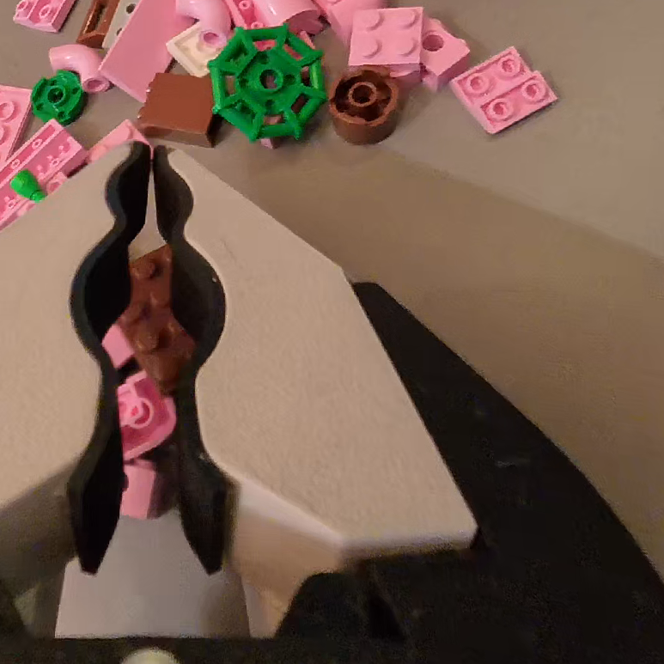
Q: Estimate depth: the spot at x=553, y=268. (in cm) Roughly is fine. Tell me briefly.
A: The spot at x=553, y=268 has a depth from the camera of 16 centimetres.
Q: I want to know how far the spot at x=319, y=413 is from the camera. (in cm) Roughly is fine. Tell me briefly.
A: From the lens, the spot at x=319, y=413 is about 8 centimetres away.
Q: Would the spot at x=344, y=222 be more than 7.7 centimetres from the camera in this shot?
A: yes
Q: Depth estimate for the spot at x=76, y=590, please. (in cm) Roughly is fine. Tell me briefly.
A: Measured from the camera, the spot at x=76, y=590 is 15 centimetres away.
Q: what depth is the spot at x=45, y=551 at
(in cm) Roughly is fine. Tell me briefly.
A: Along the camera's viewing axis, the spot at x=45, y=551 is 7 centimetres out.
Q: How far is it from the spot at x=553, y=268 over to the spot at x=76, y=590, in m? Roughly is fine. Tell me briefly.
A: Between the spot at x=553, y=268 and the spot at x=76, y=590, the distance is 0.12 metres.
